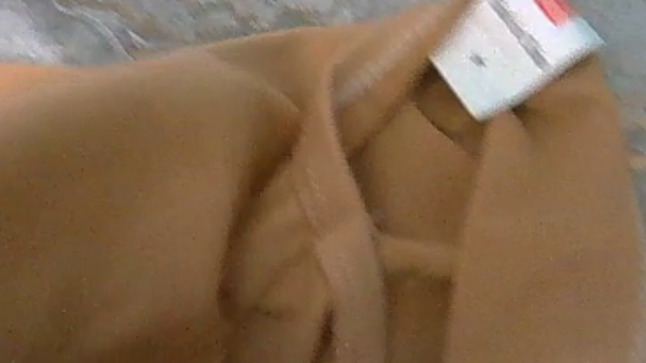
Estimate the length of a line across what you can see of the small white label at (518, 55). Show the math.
Actual size ≈ 2.5 cm
Opposite edges: (477, 0), (542, 86)
Size in the image = √((542 − 477)² + (86 − 0)²) = 108 px
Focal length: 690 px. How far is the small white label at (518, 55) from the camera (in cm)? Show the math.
Distance = focal length × actual size ÷ size in the image = 690 × 2.5 ÷ 108 = 16.0 cm
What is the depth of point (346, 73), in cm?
16.6
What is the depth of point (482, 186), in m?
0.15
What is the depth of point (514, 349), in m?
0.14
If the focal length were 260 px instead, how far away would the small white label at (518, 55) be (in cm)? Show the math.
Distance = focal length × actual size ÷ size in the image = 260 × 2.5 ÷ 108 = 6.0 cm
